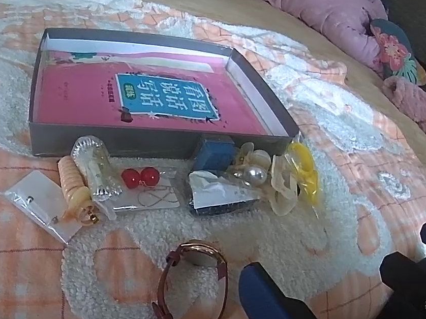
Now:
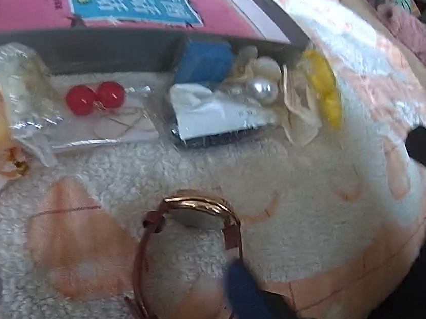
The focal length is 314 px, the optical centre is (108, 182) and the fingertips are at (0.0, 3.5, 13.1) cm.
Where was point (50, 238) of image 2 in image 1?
[108, 264]
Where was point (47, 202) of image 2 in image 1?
[106, 242]
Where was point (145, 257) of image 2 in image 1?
[166, 281]
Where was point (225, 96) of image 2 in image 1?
[226, 180]
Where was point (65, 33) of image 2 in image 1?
[120, 129]
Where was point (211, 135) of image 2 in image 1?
[215, 207]
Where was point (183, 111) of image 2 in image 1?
[197, 190]
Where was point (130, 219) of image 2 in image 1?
[158, 258]
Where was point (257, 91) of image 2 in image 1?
[252, 175]
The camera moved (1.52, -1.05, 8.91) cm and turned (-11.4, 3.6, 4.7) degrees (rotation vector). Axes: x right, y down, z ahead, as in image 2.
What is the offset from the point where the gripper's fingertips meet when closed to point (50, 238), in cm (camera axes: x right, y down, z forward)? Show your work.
Same point in image 1: (108, 264)
Lens distortion: small
Without the rotation = (108, 264) rotated by (11.4, -3.6, -4.7) degrees = (93, 200)
Shift in x = 93 - 50 = 43 px
Pixels from centre = 93 - 108 = -15 px
Depth = (focal length * move right - pixels from centre * move ahead) / shift = (314 * 1.52 - (-15) * 8.91) / 43 = (477.28 - (-133.65)) / 43 = 610.93 / 43 = 14.2 cm
Right of the camera = (x - centre x) * depth / focal length = (50 - 108) * 14.2 / 314 = -2.6 cm
Down from the camera = (y - centre y) * depth / focal length = (238 - 182) * 14.2 / 314 = 2.5 cm
From the fingertips = (right, down, depth) - fingertips = (-2.6, 2.5, 14.2) - (0.0, 3.5, 13.1) = (-2.6, -1.0, 1.1) cm
Would the fingertips close on that exact spot? maybe
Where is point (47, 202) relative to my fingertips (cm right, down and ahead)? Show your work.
Same point in image 1: (106, 242)
Lens distortion: small
Without the rotation = (106, 242) rotated by (11.4, -3.6, -4.7) degrees = (89, 180)
Shift in x = 89 - 47 = 42 px
Pixels from centre = 89 - 108 = -19 px
Depth = (focal length * move right - pixels from centre * move ahead) / shift = (314 * 1.52 - (-19) * 8.91) / 42 = (477.28 - (-169.29)) / 42 = 646.57 / 42 = 15.4 cm
Right of the camera = (x - centre x) * depth / focal length = (47 - 108) * 15.4 / 314 = -3.0 cm
Down from the camera = (y - centre y) * depth / focal length = (202 - 182) * 15.4 / 314 = 1.0 cm
From the fingertips = (right, down, depth) - fingertips = (-3.0, 1.0, 15.4) - (0.0, 3.5, 13.1) = (-3.0, -2.5, 2.3) cm
Would the fingertips close on that exact spot? no
